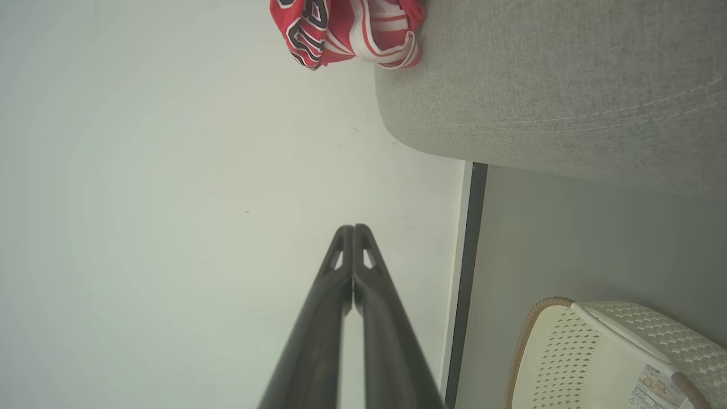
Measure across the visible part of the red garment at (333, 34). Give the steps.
True size ≈ 12.5 cm
Endpoints: (283, 34), (414, 34)
Size in pixels = 414 − 283 = 131 px
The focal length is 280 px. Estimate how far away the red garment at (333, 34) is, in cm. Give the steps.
Distance from the camera = focal length × true size / size in pixels = 280 × 12.5 / 131 = 26.7 cm
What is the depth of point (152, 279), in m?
0.631
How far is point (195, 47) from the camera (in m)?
0.530
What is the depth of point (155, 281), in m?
0.633
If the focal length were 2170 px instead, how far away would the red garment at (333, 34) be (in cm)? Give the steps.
Distance from the camera = focal length × true size / size in pixels = 2170 × 12.5 / 131 = 207.1 cm
